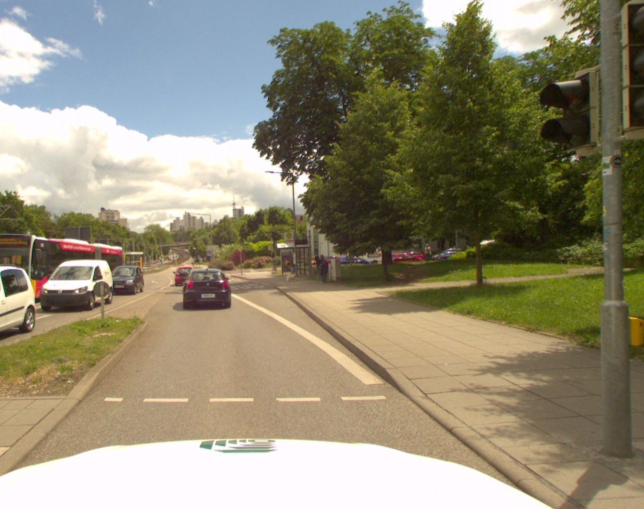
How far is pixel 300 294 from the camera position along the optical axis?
1963 cm

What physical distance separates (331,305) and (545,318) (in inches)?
249

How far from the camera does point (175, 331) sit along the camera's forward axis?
10.3m

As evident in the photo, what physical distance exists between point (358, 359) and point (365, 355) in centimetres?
25

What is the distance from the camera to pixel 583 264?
1075 inches

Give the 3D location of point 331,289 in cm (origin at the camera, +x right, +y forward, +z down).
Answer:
(21, 2136, 158)

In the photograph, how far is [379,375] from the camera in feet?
21.1

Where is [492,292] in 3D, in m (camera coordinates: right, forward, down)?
(4.56, 14.17, 1.07)

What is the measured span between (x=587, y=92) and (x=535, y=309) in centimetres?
721

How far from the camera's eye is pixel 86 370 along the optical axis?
5.68 meters

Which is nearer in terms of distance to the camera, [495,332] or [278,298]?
[495,332]

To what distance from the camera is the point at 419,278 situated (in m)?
24.3

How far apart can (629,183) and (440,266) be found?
22.0 m

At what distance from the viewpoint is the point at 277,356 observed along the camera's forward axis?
7666mm

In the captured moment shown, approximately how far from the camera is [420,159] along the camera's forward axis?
1529 cm

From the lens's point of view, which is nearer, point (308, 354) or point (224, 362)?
point (224, 362)

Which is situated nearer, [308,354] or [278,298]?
[308,354]

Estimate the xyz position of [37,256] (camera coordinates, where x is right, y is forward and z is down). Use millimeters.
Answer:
(-11845, 17374, 86)

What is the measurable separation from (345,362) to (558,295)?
272 inches

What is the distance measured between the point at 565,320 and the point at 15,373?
9001mm

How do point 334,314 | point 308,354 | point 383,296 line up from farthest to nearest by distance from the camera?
point 383,296, point 334,314, point 308,354

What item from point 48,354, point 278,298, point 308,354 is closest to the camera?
point 48,354

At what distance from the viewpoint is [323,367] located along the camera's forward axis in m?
6.89
